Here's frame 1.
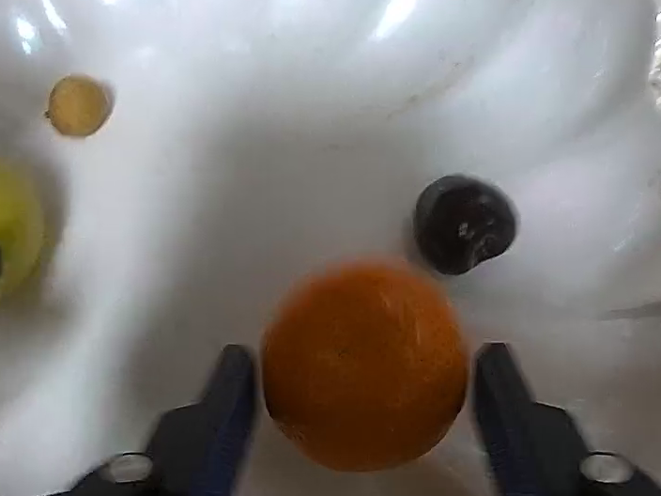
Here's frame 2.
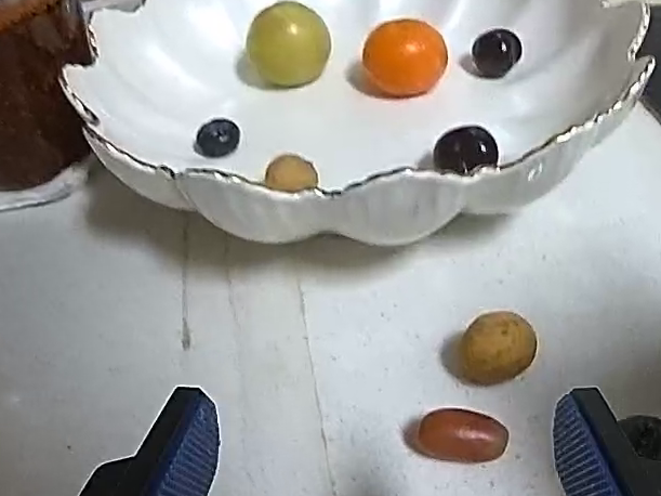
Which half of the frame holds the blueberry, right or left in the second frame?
left
